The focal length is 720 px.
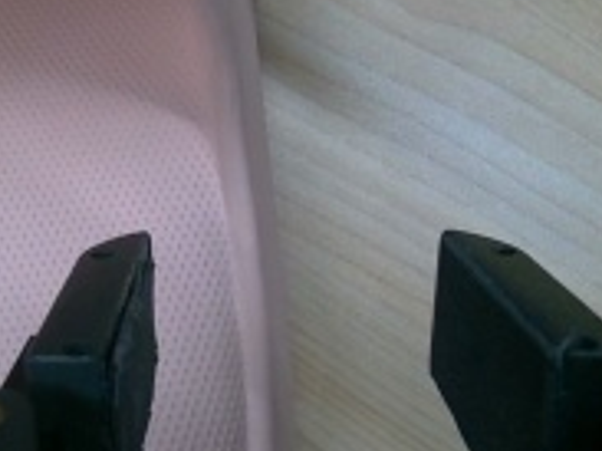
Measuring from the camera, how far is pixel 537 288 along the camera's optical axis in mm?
86

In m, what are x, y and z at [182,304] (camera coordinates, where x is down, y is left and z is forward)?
(0.016, 0.024, 0.140)

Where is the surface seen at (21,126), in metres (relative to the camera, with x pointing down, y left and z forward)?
(-0.021, 0.059, 0.145)

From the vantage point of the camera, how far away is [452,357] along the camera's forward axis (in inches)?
3.86

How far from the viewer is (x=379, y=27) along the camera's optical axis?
18.8cm

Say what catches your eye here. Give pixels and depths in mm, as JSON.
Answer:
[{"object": "slipper", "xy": [34, 172], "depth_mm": 143}]

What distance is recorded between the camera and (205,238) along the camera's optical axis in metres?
0.144

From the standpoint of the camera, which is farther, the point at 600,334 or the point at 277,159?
the point at 277,159

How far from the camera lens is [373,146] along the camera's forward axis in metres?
0.182

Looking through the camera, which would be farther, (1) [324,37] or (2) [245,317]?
(1) [324,37]

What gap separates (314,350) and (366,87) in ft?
0.222

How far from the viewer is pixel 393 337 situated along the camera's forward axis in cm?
17.5

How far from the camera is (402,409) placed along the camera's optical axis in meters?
0.172

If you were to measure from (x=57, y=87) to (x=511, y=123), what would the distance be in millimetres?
113

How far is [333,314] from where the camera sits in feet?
0.570

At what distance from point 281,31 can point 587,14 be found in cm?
8.2

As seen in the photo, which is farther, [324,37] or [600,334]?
[324,37]

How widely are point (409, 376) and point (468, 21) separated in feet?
0.305
